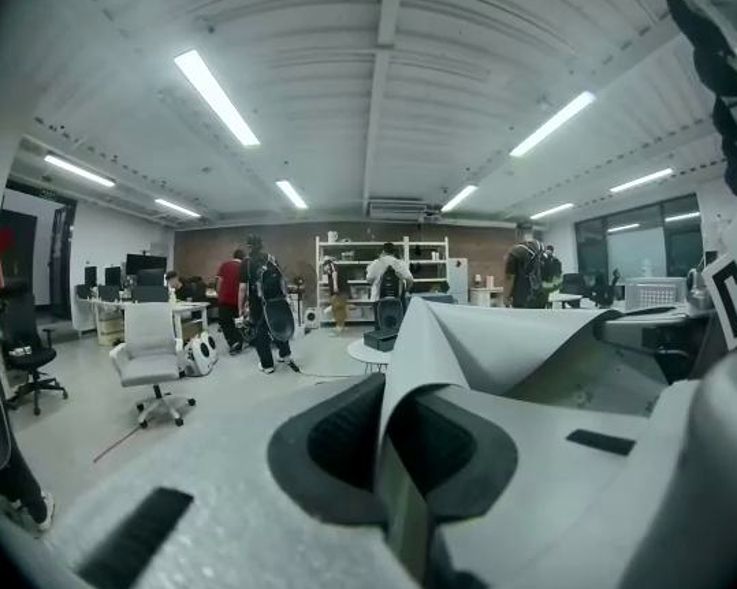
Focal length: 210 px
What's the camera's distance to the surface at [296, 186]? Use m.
around 3.6 m
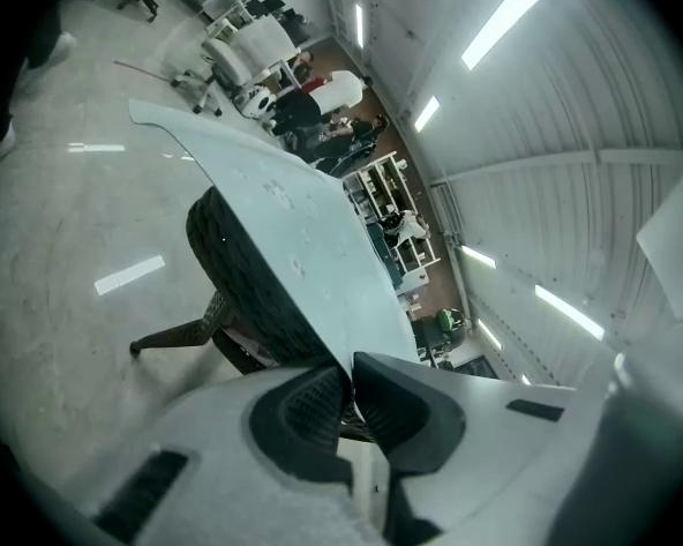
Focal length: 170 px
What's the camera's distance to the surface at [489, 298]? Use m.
around 3.9 m
